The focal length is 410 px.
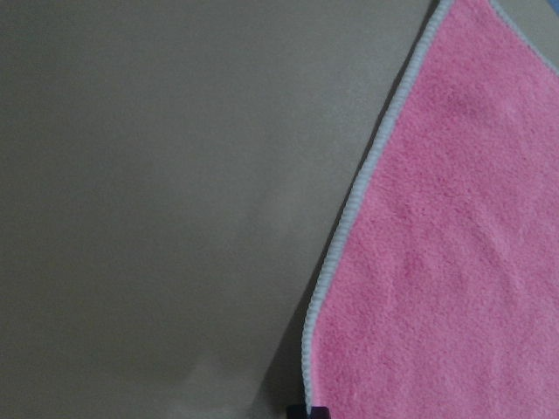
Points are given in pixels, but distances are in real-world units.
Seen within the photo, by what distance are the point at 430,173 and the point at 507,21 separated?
0.341 feet

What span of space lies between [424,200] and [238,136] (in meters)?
0.095

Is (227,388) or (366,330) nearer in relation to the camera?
(227,388)

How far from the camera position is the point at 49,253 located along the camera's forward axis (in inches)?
5.44

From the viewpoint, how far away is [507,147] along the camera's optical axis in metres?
0.217

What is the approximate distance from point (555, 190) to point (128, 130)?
228 mm

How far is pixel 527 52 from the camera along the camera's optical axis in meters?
0.229

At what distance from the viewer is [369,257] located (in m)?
0.183

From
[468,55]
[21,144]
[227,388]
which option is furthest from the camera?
[468,55]

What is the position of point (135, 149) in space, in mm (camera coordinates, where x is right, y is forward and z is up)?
(-53, 150, 23)

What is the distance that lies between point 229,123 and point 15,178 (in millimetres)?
78

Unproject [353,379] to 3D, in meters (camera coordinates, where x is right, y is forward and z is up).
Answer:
(0.032, 0.177, -0.073)

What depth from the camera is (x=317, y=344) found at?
0.172 meters

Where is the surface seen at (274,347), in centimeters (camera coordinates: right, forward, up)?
(-0.2, 16.8, -5.7)

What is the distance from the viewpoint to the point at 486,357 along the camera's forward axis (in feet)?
0.680

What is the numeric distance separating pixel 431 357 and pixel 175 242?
13.2cm

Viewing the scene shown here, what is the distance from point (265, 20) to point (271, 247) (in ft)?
0.313

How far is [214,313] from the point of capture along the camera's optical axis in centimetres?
15.9

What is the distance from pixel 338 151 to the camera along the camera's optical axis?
18.2 centimetres

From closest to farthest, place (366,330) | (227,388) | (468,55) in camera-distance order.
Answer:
(227,388) → (366,330) → (468,55)

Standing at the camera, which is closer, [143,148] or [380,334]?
[143,148]

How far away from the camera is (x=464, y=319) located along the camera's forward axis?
0.202 meters

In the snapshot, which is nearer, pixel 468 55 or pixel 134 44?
pixel 134 44
